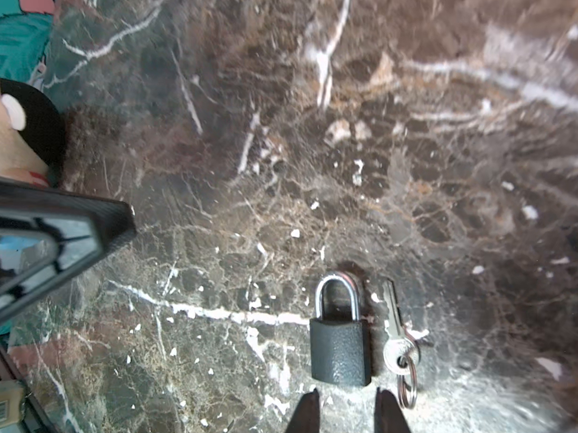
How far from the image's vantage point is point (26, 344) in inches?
18.74

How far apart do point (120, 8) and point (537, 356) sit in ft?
1.433

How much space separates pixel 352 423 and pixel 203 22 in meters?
0.278

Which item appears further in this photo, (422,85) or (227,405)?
(227,405)

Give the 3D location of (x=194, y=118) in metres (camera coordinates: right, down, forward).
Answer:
(-0.069, -0.070, 0.264)

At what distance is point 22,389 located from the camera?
464 millimetres

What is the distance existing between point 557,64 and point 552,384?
0.372 feet

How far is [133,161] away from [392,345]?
10.92 inches

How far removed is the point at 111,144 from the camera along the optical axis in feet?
1.161

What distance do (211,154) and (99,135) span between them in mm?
191

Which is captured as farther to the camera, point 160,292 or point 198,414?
point 160,292

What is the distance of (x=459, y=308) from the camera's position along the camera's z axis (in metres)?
0.125

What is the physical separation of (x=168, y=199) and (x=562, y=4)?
0.887 ft

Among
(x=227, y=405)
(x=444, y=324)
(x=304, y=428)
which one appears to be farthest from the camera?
(x=227, y=405)

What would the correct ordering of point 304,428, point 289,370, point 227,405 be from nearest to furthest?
1. point 304,428
2. point 289,370
3. point 227,405

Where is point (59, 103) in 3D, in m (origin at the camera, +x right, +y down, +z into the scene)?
(-0.275, -0.130, 0.454)

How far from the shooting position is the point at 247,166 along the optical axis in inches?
8.63

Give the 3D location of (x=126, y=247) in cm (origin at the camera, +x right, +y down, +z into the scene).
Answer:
(-14.3, 2.7, 32.0)

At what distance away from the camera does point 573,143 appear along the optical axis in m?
0.102

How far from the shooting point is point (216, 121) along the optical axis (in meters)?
0.245

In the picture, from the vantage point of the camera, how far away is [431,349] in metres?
0.131

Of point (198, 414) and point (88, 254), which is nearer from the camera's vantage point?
point (88, 254)

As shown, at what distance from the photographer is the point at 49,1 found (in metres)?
0.536
